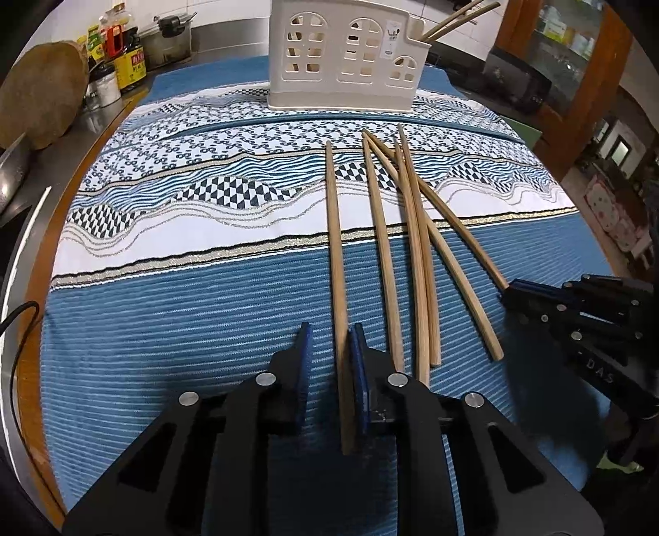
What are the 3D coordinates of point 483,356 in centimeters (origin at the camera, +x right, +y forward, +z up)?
(9.5, 13.2, -5.7)

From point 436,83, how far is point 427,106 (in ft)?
0.708

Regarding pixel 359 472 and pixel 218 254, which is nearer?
pixel 359 472

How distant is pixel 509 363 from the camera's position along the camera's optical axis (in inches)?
5.10

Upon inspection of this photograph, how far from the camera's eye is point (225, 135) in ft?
0.696

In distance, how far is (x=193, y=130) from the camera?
0.213 metres

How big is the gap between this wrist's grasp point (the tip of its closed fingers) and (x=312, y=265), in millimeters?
43

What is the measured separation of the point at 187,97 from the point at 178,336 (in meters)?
0.356

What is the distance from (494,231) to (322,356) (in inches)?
7.15

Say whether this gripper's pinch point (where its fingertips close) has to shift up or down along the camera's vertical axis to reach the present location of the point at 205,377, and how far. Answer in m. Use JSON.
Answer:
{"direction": "down", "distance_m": 0.021}

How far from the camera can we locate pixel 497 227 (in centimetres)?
19.6

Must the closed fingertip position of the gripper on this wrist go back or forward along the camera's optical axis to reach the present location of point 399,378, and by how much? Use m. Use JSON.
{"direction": "back", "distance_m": 0.052}

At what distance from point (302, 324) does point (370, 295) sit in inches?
1.73

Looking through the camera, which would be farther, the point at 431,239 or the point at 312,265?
the point at 431,239

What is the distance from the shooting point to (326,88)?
23.8cm

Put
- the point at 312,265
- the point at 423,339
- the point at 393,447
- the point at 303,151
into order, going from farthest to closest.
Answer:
the point at 303,151
the point at 312,265
the point at 423,339
the point at 393,447

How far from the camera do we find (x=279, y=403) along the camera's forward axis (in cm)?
7.0

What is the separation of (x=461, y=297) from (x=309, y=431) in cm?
12.3

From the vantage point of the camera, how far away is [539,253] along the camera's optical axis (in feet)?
0.625

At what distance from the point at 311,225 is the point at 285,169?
6.4 cm

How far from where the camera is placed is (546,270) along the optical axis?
7.11 inches

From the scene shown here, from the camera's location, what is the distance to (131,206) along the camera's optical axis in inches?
6.12

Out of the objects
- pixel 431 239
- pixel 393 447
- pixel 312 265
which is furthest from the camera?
pixel 431 239

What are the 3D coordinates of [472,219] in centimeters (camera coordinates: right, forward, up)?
(12.2, 19.5, 4.1)

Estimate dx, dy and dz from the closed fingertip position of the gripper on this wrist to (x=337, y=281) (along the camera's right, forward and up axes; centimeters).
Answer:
(0.3, 1.4, 2.6)

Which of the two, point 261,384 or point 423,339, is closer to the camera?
point 261,384

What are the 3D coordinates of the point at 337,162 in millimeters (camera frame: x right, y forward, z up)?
(5, 209, 91)
